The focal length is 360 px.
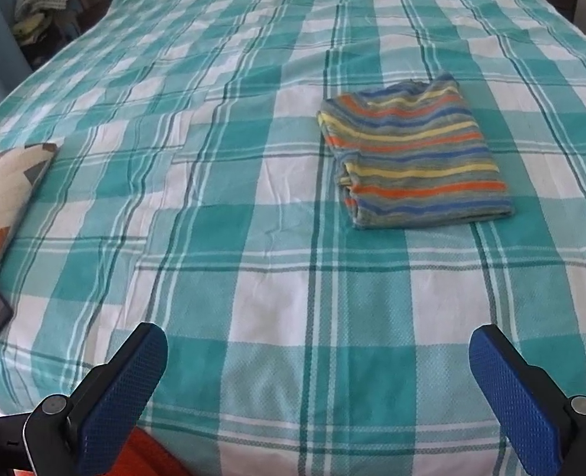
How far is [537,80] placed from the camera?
48.8 cm

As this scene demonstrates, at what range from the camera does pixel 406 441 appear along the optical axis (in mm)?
260

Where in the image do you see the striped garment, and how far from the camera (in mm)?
(416, 156), 428 mm

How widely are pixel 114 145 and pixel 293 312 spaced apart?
17.40 inches

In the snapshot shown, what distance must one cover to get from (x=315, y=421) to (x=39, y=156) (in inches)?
25.38

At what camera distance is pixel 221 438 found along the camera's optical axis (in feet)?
0.975

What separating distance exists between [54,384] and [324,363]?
0.311 meters

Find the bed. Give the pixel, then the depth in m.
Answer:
(262, 303), 0.358 m

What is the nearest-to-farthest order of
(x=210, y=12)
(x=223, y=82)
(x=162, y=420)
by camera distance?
(x=162, y=420) < (x=223, y=82) < (x=210, y=12)

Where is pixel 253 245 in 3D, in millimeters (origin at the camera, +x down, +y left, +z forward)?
(8, 44, 403)

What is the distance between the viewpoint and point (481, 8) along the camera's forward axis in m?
0.717

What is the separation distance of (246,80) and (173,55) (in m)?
0.310

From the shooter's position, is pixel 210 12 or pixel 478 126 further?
pixel 210 12

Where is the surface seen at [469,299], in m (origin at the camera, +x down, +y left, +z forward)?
(0.061, -0.168, 0.317)

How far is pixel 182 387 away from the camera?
12.61 inches

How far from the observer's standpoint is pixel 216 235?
419mm

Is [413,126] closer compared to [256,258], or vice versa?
[256,258]

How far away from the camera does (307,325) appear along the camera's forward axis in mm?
337

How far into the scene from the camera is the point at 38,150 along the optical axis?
1.843 feet
